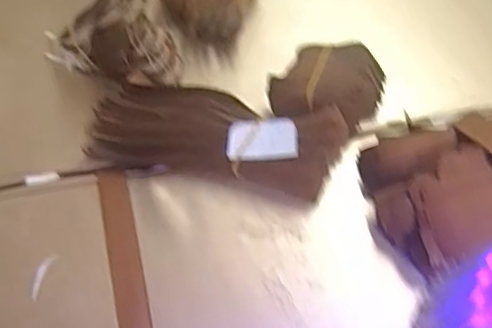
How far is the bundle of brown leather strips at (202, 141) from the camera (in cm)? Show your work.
Edges: (93, 116), (338, 159)
Real span ≈ 18.7 cm
Span in pixels = √((338 − 93)² + (159 − 116)²) = 249 px
Focal length ≈ 570 px
Distance = focal length × real span / span in pixels = 570 × 18.7 / 249 = 42.8 cm
